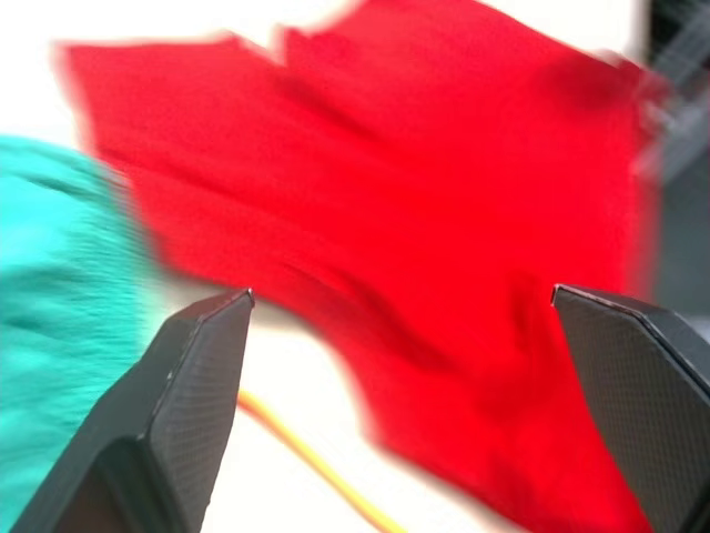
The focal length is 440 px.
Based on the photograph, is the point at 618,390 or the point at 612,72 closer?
the point at 618,390

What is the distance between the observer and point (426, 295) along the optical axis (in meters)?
0.195

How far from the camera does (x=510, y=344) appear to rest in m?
0.195

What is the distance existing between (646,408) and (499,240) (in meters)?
0.163

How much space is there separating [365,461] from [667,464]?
11.9 centimetres

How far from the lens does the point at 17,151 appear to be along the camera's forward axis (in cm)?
17.5

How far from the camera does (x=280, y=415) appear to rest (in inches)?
6.66

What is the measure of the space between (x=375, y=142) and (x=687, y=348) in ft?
0.688

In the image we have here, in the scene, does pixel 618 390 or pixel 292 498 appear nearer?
pixel 618 390

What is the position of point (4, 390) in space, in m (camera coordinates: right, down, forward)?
(-0.105, 0.037, 0.129)

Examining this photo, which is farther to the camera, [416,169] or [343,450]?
[416,169]

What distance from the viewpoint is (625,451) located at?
7.3 cm

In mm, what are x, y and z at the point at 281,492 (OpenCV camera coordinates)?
(-26, 81, 155)

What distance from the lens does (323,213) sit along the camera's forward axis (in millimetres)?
221

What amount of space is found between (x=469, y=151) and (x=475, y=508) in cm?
18.7

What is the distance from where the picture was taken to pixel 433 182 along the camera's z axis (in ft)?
0.782

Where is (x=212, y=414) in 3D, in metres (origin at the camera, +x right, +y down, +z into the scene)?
(-0.024, 0.025, 0.073)

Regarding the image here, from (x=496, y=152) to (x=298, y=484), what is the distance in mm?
213

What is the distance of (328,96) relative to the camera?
26.4 centimetres

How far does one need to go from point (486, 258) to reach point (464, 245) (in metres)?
0.012

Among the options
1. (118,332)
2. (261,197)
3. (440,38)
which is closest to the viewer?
(118,332)

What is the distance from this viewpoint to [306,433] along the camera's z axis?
0.551 feet

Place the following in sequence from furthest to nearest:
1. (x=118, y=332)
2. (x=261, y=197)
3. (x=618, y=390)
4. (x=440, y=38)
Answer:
(x=440, y=38), (x=261, y=197), (x=118, y=332), (x=618, y=390)
